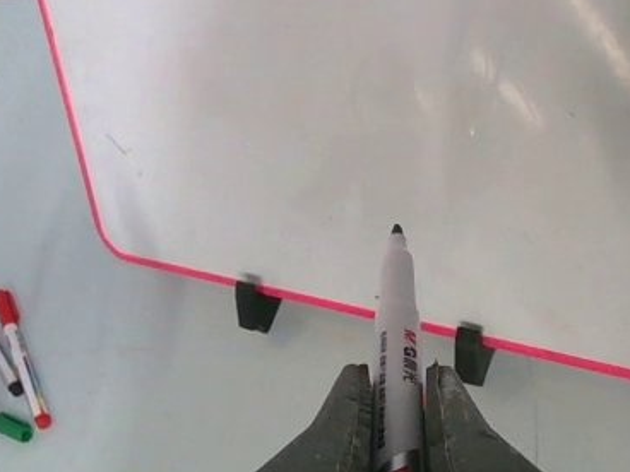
For this photo, is the marker at pixel (396,313) or the whiteboard at pixel (411,74) closer to the camera?
marker
Compare point (43,110) with point (148,401): which one is closer to the camera?
point (148,401)
Is point (512,245) more distant from the camera than 80 cm? Answer yes or no.
No.
closest to cam between point (511,91) and point (101,168)?
point (511,91)
So how far away from us is point (230,295) in this picture, in centimetres?
51.0
What depth would a depth sensor at the camera report for point (386,448), in centimetres?
11.1
